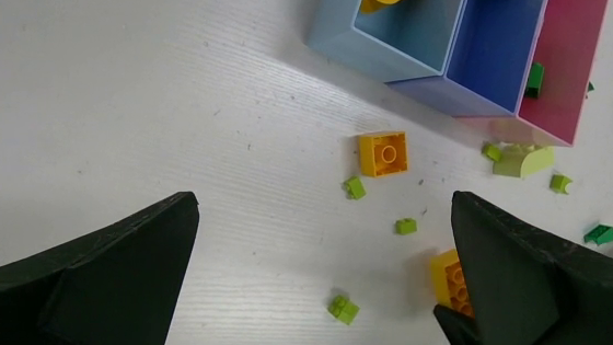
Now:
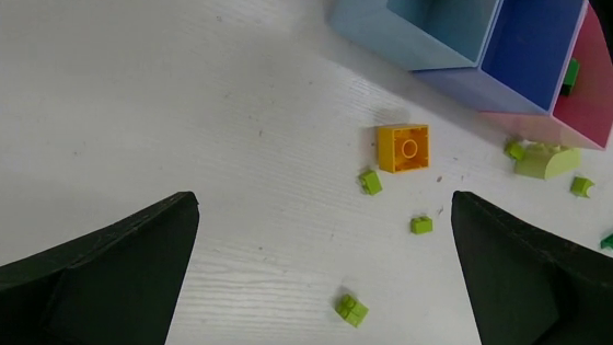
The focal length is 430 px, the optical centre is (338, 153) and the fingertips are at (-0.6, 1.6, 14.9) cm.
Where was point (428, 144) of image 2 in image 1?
[406, 149]
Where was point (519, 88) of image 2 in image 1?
[485, 93]
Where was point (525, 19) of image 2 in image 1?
[490, 29]
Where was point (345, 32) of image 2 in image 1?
[322, 51]
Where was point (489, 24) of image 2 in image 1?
[452, 36]
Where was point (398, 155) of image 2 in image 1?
[378, 160]
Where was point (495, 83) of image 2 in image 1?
[462, 90]
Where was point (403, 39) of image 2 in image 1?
[373, 54]
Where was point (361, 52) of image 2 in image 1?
[339, 67]
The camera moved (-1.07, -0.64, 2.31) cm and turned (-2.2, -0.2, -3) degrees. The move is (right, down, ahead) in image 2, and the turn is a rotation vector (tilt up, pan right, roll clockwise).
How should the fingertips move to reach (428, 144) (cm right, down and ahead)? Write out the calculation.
Match in image 1: (406, 149)
Lens distortion: small
With the camera's turn undone = (406, 149) rotated by (2.2, 0.2, 3) degrees = (408, 136)
Shift in x = 408 - 428 = -20 px
Pixels from centre = 408 - 338 = 70 px
Depth = (focal length * move right - pixels from centre * move ahead) / shift = (430 * (-1.07) - 70 * 2.31) / (-20) = (-460.1 - 161.7) / (-20) = -621.8 / (-20) = 31.1 cm
Right of the camera = (x - centre x) * depth / focal length = (428 - 338) * 31.1 / 430 = 6.5 cm
Down from the camera = (y - centre y) * depth / focal length = (144 - 153) * 31.1 / 430 = -0.7 cm
From the fingertips = (right, down, depth) - fingertips = (6.5, -0.7, 31.1) - (-0.6, 1.6, 14.9) = (7.1, -2.3, 16.2) cm
Between the fingers? no
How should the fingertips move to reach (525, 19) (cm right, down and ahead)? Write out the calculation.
Match in image 1: (490, 29)
Lens distortion: small
With the camera's turn undone = (490, 29) rotated by (2.2, 0.2, 3) degrees = (500, 19)
Shift in x = 500 - 525 = -25 px
Pixels from centre = 500 - 338 = 162 px
Depth = (focal length * move right - pixels from centre * move ahead) / shift = (430 * (-1.07) - 162 * 2.31) / (-25) = (-460.1 - 374.22) / (-25) = -834.32 / (-25) = 33.4 cm
Right of the camera ≈ 14.7 cm
Down from the camera ≈ -10.6 cm
From the fingertips = (right, down, depth) - fingertips = (14.7, -10.6, 33.4) - (-0.6, 1.6, 14.9) = (15.3, -12.2, 18.5) cm
Between the fingers? no
